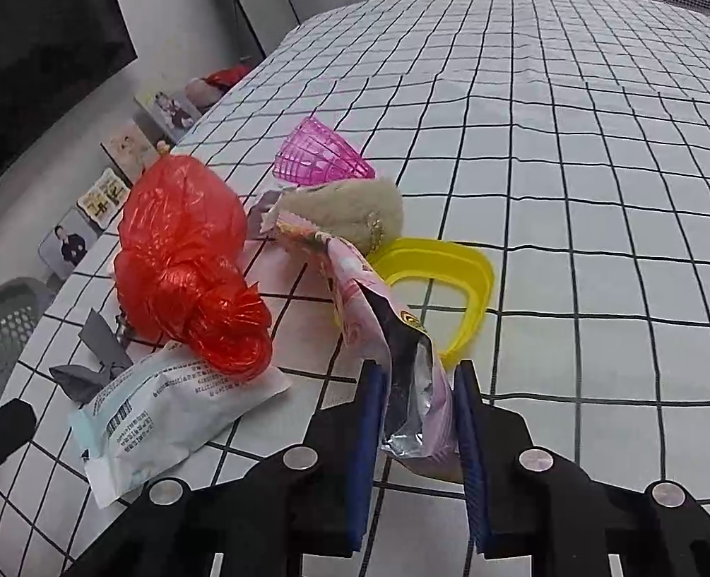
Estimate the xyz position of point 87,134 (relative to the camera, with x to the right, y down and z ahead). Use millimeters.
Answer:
(-848, -459, 1108)

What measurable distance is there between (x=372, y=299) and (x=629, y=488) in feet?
0.414

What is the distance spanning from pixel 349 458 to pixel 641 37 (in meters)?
0.675

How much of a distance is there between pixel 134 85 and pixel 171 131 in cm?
23.7

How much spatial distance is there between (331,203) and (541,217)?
0.127 meters

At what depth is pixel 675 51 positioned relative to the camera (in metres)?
0.405

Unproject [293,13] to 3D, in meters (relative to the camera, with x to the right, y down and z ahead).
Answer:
(-0.359, -1.390, 1.890)

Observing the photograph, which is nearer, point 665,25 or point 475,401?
point 475,401

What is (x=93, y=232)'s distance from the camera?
1.061 m

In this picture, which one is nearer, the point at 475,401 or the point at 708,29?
the point at 475,401

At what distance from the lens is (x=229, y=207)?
0.685 ft

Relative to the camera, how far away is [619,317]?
185 mm

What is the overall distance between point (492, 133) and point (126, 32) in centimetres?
134.6

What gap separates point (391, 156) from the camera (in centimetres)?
32.3

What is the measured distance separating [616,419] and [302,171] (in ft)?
0.762

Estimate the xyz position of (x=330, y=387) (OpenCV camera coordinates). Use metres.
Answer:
(-0.012, 0.046, 0.201)

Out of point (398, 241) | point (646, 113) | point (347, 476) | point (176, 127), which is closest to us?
point (347, 476)

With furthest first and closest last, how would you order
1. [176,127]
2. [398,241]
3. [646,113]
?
[176,127] → [646,113] → [398,241]

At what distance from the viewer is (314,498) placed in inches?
2.80

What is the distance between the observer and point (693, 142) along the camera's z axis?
10.50 inches

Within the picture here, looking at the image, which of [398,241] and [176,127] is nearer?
[398,241]

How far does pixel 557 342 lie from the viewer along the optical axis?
187mm

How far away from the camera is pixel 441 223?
10.21 inches
